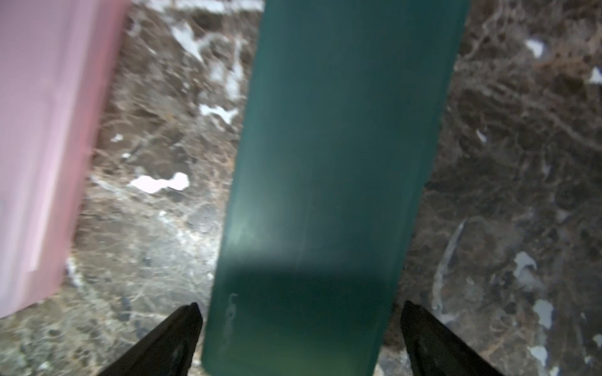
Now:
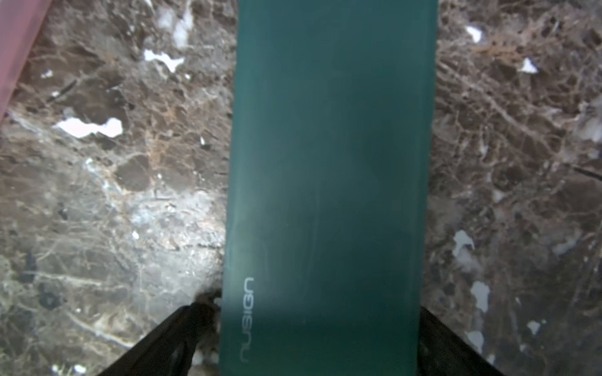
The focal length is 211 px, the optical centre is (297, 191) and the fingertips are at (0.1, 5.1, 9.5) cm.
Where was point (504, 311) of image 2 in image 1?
[569, 327]
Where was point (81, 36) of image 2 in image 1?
[142, 99]
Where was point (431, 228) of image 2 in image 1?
[491, 252]
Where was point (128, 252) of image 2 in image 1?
[205, 291]
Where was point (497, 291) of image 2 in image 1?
[561, 308]
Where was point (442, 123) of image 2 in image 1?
[501, 147]
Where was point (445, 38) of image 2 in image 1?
[503, 57]
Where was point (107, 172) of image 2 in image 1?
[179, 222]
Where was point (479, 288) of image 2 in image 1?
[542, 306]
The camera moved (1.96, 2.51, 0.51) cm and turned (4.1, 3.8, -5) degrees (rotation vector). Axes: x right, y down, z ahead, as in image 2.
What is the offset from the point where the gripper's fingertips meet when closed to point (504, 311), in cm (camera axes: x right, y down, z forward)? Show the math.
Match in image 1: (569, 327)
Lens distortion: small
Without the rotation = (569, 327) rotated by (-4.1, -3.8, 5) degrees = (534, 360)
Parallax in y = 360 - 311 = 49 px
Pixels from centre = 360 - 191 = 169 px
Depth = (focal length × move down - pixels from centre × move ahead) / parallax = (211 × 2.51 - 169 × 0.51) / 49 = (529.61 - 86.19) / 49 = 443.42 / 49 = 9.0 cm
Right of the camera ≈ 8.8 cm
Down from the camera ≈ 4.8 cm
Offset = (right, down, depth) - fingertips = (8.8, 4.8, 9.0) - (0.1, 5.1, 9.5) = (8.7, -0.3, -0.5) cm
Between the fingers? no
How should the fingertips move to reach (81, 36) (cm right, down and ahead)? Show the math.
Match in image 1: (142, 99)
Lens distortion: small
Without the rotation = (142, 99) rotated by (-4.1, -3.8, 5) degrees = (133, 98)
Parallax in y = 98 - 36 = 62 px
Pixels from centre = 98 - 191 = -93 px
Depth = (focal length × move down - pixels from centre × move ahead) / parallax = (211 × 2.51 - (-93) × 0.51) / 62 = (529.61 - (-47.43)) / 62 = 577.04 / 62 = 9.3 cm
Right of the camera ≈ -9.6 cm
Down from the camera ≈ -6.4 cm
Offset = (right, down, depth) - fingertips = (-9.6, -6.4, 9.3) - (0.1, 5.1, 9.5) = (-9.7, -11.5, -0.2) cm
Between the fingers? no
